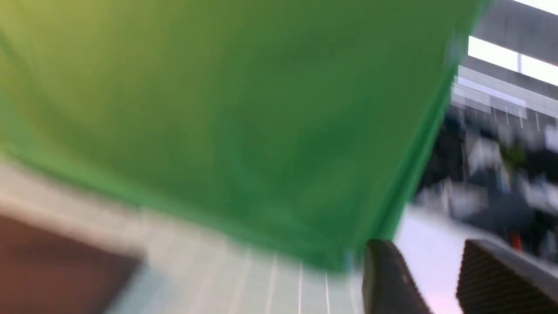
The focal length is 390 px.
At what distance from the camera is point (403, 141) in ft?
2.222

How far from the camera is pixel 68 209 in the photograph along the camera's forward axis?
24.94 inches

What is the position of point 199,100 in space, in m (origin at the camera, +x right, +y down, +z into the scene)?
(-0.156, -0.113, 0.707)

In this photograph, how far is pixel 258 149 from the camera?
72.2 cm

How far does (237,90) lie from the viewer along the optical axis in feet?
2.283

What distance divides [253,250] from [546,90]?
429.6 cm

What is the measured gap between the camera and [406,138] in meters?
0.675

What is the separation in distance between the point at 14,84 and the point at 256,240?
1.759ft

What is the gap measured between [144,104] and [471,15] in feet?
1.856

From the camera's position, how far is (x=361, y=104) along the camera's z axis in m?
0.674

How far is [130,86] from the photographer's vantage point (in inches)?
28.13

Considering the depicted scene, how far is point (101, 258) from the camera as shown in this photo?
538 mm

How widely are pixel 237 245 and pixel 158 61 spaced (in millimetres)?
356

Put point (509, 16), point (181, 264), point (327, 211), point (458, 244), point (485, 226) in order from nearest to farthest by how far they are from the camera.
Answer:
point (181, 264), point (327, 211), point (458, 244), point (485, 226), point (509, 16)

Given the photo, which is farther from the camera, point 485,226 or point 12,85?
point 485,226

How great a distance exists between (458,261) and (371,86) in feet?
2.024

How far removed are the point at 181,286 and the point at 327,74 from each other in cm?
40.4

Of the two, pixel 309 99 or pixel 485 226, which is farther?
pixel 485 226

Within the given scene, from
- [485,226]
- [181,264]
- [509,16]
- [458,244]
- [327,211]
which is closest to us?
[181,264]

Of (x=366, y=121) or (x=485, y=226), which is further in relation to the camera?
(x=485, y=226)

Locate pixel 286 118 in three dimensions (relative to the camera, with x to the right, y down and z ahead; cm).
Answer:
(-0.2, -8.0, 69.9)

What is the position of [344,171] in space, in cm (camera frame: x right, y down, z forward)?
(10.5, 1.3, 72.1)

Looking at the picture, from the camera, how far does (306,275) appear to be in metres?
0.696
